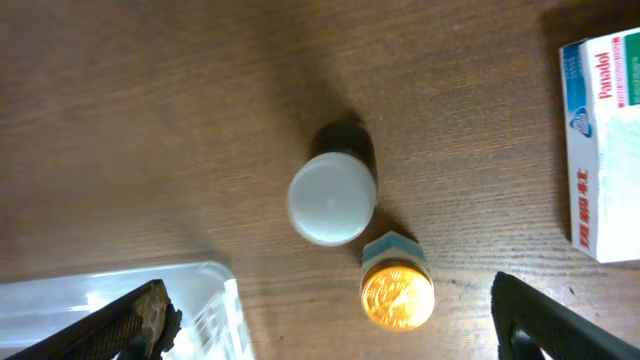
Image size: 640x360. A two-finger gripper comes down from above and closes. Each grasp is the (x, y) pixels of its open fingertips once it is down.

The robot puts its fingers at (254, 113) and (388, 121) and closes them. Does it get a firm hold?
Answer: No

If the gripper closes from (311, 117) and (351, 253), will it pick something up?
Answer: Yes

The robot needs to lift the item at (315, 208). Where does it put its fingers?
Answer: [[283, 157], [394, 213]]

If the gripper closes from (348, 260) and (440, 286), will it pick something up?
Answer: Yes

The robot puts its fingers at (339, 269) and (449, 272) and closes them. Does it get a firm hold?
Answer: Yes

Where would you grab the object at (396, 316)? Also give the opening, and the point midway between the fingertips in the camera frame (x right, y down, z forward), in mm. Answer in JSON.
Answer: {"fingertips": [[346, 276], [443, 269]], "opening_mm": 61, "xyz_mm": [49, 60, 207]}

